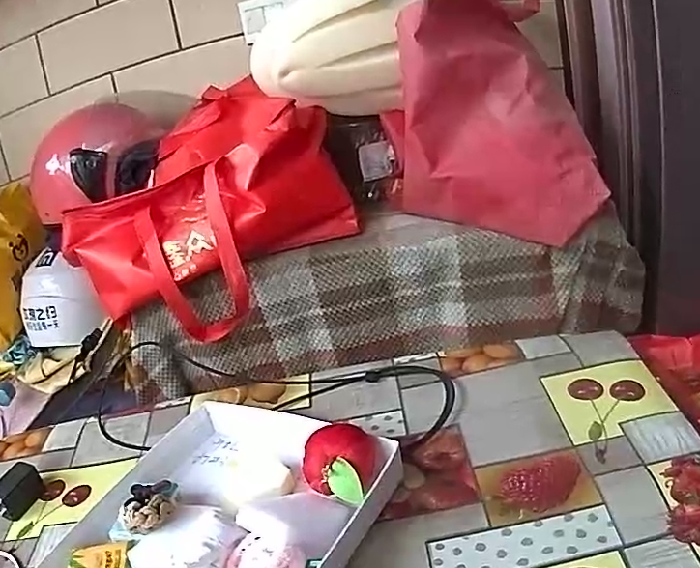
The distance of the surface at [364, 408] from the surface at [602, 9] is about 65 centimeters.
The surface at [602, 9] lies at roughly 74 centimeters from the camera.
The Euclidean distance from the surface at [597, 86] to the surface at [551, 48] measures 16 centimeters.
